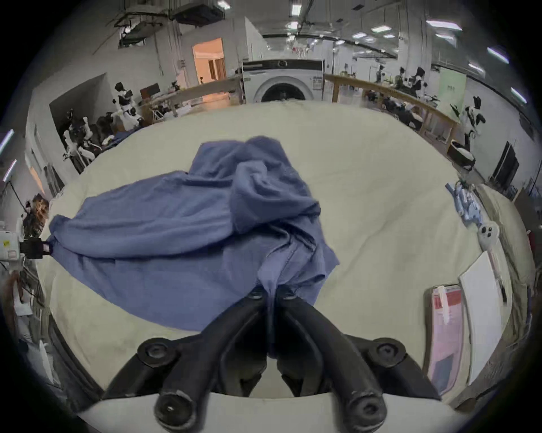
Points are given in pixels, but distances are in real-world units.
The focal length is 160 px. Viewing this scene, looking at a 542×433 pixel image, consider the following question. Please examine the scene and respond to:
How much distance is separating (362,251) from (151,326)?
0.275 meters

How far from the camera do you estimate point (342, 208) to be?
21.1cm

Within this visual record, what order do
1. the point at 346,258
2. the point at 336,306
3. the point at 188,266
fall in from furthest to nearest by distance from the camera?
the point at 188,266
the point at 346,258
the point at 336,306

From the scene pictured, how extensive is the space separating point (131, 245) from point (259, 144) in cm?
25.9

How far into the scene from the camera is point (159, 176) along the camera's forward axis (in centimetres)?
27.3

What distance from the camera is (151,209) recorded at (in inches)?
8.91

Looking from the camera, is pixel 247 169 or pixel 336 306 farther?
pixel 247 169

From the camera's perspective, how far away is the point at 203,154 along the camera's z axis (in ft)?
0.846

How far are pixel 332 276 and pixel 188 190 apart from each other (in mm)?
246

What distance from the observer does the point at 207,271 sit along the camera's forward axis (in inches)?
7.79

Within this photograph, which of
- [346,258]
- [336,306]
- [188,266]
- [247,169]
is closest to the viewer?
[336,306]

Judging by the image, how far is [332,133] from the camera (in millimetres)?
373

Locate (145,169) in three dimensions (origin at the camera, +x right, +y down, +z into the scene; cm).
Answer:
(-34.1, -12.8, 33.8)

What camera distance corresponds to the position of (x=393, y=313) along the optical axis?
119 millimetres

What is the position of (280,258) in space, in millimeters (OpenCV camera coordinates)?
(12, 49, 185)

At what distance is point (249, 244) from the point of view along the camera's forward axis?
8.44 inches

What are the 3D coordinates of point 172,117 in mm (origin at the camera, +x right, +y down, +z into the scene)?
(-2238, -2237, 2736)

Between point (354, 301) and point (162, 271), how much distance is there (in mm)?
254

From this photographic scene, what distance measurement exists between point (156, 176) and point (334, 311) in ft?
1.260

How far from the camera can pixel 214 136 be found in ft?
1.344

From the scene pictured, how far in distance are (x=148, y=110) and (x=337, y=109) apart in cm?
472.1

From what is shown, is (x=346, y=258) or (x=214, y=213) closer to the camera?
(x=346, y=258)

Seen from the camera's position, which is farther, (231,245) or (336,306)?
(231,245)
